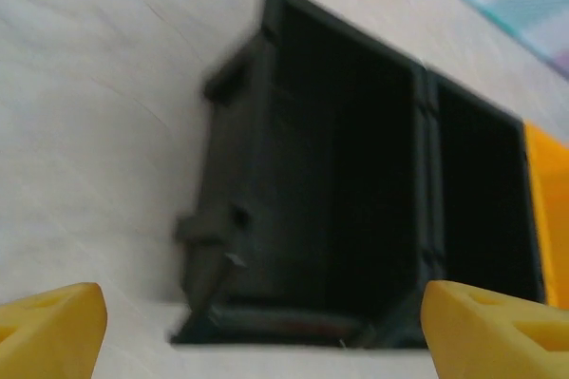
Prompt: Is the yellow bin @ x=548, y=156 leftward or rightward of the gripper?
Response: right

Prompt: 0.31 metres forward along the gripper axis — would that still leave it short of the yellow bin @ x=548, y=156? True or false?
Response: False

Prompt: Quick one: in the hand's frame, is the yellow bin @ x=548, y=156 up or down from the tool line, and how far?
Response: Down 0.074 metres

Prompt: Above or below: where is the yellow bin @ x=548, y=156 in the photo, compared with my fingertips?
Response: Above

